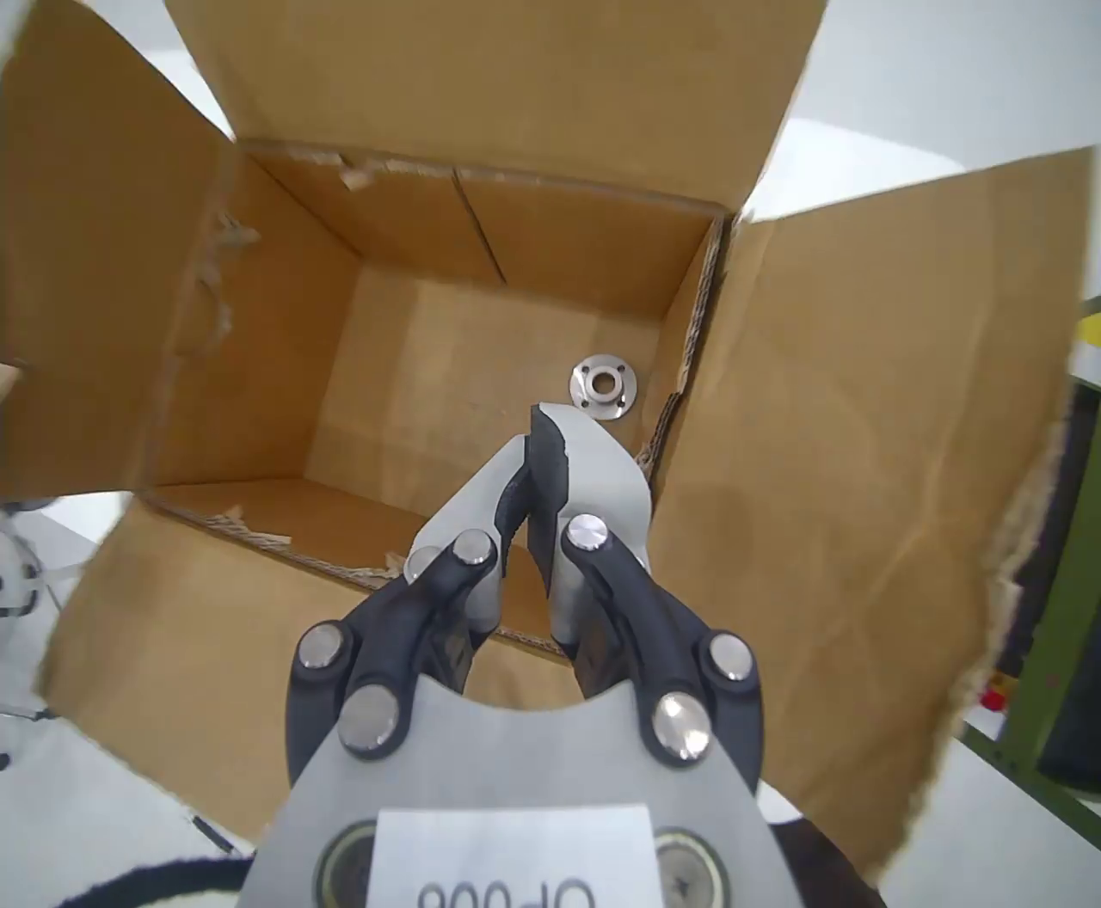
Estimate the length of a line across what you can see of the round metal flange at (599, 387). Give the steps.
Physical span ≈ 5.7 cm
Opposite edges: (568, 387), (636, 387)
Span in the image = 636 - 568 = 68 px
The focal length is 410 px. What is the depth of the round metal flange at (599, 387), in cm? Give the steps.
Depth = focal length · physical span / span in the image = 410 · 5.7 / 68 = 34.4 cm
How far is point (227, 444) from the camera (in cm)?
29.5
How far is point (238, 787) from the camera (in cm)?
18.6
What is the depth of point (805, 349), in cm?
15.8
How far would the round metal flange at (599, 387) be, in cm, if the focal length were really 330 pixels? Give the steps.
Depth = focal length · physical span / span in the image = 330 · 5.7 / 68 = 27.7 cm
